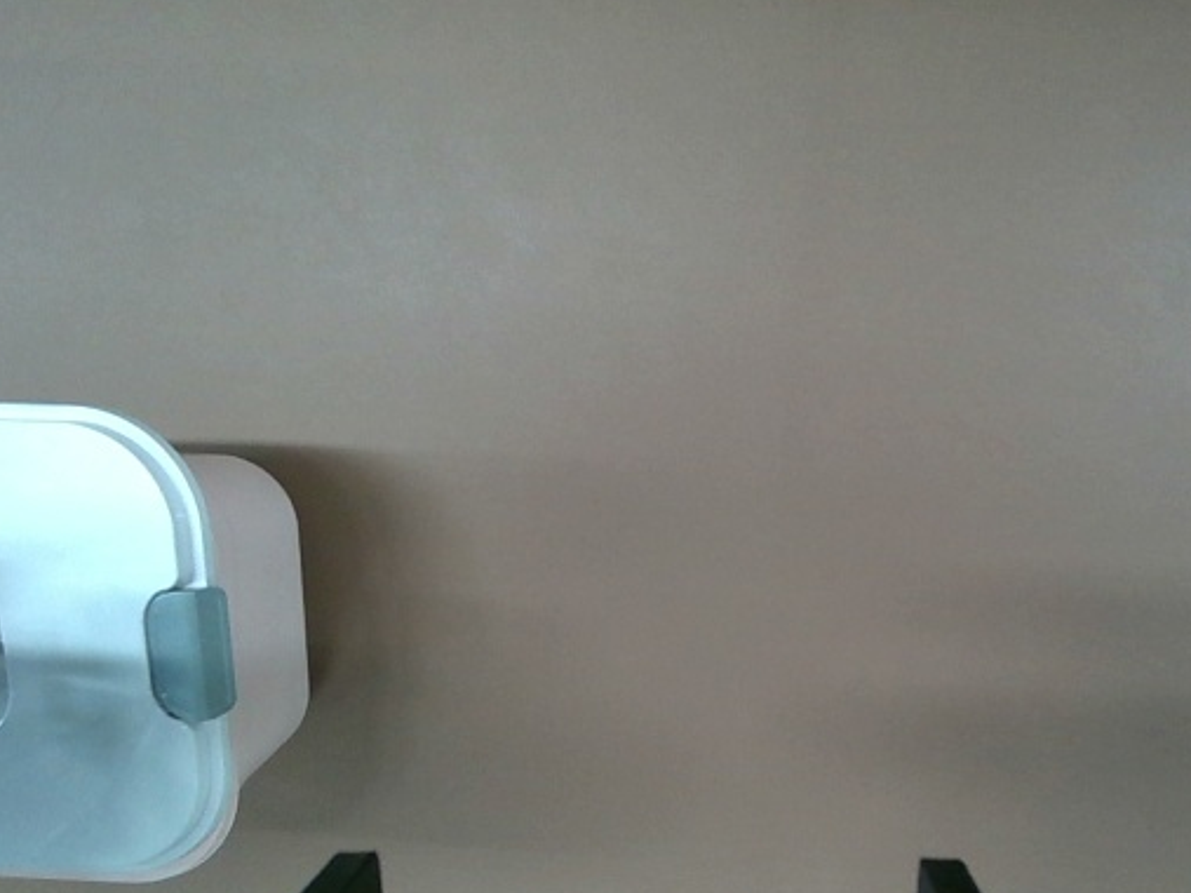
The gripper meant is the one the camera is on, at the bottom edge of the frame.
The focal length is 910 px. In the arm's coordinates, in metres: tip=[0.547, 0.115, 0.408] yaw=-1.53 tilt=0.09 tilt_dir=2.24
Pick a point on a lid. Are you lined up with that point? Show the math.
Lid: at (95, 612)
Where the gripper would land: (745, 536)
Gap right in the image ≈ -0.308 m
Gap up in the image ≈ -0.012 m
Image right, in the arm's axes = (cos(yaw), sin(yaw)) = (cos(-1.53), sin(-1.53)) = (0.041, -0.999)
Image up, in the arm's axes = (-sin(yaw), cos(yaw)) = (0.999, 0.041)
Move = gap right × image right + gap up × image up = -0.308 × (0.041, -0.999) + (-0.012) × (0.999, 0.041) = (-0.025, 0.307) m
New position = tip + move = (0.547, 0.115) + (-0.025, 0.307) = (0.522, 0.422) m
Distance to move = √((-0.025)² + 0.307²) = 0.308 m
Lined up (within 0.02 m)? 0.308 ≥ 0.02, so no
